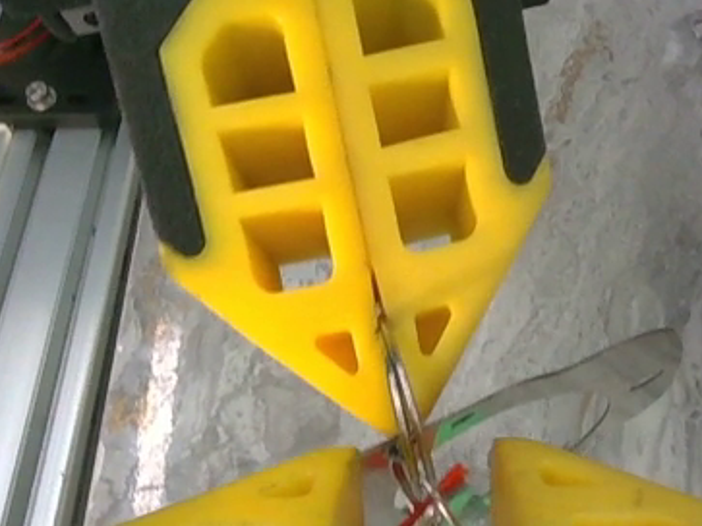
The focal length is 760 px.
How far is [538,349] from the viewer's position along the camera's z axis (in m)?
0.29

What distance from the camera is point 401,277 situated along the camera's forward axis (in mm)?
97

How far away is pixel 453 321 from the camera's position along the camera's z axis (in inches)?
3.90

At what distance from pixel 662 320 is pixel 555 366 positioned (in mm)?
48

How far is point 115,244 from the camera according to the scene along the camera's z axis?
32.9 centimetres

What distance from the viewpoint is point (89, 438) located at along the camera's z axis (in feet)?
0.97

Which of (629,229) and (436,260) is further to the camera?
(629,229)

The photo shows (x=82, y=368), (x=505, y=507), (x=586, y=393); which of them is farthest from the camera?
(x=82, y=368)

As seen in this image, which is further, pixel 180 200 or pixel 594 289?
pixel 594 289

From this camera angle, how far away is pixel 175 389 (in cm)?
29.6

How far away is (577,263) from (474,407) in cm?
7.7

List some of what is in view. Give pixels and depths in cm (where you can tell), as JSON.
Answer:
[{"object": "flat metal blade", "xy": [573, 387], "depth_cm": 28.4}, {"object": "keys", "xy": [439, 505]}]

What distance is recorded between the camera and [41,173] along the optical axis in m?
0.35

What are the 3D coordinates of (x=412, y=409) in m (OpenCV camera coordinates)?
(0.008, 0.019, 0.100)

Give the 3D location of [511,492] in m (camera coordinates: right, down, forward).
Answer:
(0.016, 0.023, 0.078)

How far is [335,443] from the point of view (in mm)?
281
